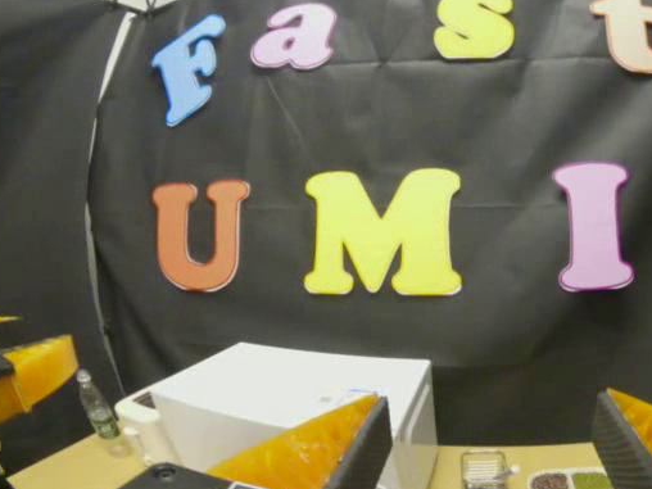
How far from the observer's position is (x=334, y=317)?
925 mm

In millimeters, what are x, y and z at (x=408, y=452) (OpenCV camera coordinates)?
(90, 327, 496)

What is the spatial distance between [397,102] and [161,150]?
2.276 ft

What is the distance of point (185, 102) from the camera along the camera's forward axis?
42.12 inches

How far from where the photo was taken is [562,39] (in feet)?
2.357

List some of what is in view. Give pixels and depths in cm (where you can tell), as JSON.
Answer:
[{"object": "small metal rack", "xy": [485, 481], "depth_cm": 50.2}, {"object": "microwave oven", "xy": [294, 417]}]

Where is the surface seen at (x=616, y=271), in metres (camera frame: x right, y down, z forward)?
(0.581, 0.066, 0.675)

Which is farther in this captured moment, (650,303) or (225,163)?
(225,163)

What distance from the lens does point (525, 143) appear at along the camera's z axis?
762 mm

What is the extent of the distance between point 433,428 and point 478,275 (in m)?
0.368

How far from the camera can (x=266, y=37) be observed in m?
0.973

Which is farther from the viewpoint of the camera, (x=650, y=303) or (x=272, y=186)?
(x=272, y=186)

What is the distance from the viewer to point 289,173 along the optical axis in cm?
96.4

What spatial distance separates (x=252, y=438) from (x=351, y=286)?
0.481 m

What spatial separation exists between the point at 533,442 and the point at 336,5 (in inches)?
52.77

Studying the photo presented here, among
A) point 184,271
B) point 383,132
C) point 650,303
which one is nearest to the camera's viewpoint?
point 650,303

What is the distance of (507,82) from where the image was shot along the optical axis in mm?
775

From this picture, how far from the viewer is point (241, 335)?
0.985 metres
